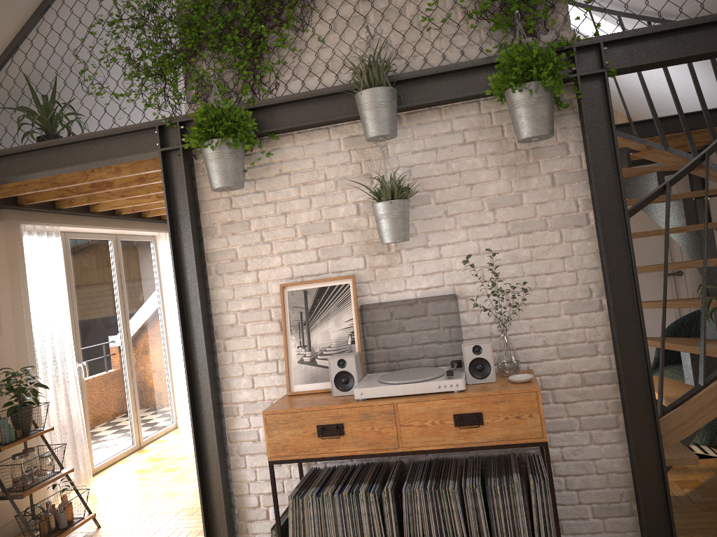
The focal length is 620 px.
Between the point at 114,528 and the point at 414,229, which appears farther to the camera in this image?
the point at 114,528

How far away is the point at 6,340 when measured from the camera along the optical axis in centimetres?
459

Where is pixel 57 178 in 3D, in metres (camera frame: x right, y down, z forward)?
(-2.05, -0.43, 4.22)

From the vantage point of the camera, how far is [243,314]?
11.2 ft

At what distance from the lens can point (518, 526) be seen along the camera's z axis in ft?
8.78

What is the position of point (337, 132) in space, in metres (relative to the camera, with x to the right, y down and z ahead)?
(-0.11, -0.59, 3.32)

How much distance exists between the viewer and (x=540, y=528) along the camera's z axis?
2655 mm

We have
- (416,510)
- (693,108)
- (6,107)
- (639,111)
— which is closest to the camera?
(416,510)

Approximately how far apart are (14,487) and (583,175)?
157 inches

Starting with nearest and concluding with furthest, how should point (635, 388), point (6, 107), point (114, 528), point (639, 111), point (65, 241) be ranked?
1. point (635, 388)
2. point (6, 107)
3. point (114, 528)
4. point (65, 241)
5. point (639, 111)

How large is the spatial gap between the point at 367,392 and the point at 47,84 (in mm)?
3054

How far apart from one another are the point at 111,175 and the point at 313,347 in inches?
77.0

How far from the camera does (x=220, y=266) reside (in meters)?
3.44

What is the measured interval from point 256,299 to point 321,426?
86 centimetres

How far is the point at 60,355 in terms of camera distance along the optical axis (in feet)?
16.4

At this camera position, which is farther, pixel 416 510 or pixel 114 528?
pixel 114 528

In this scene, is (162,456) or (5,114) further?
(162,456)

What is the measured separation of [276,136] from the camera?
333 cm

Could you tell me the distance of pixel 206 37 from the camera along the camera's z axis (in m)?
3.44

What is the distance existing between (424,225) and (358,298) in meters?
0.52

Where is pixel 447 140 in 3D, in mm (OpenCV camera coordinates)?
(457, -527, 3200)

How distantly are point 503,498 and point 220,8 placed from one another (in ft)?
9.38

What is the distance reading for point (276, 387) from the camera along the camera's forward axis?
132 inches
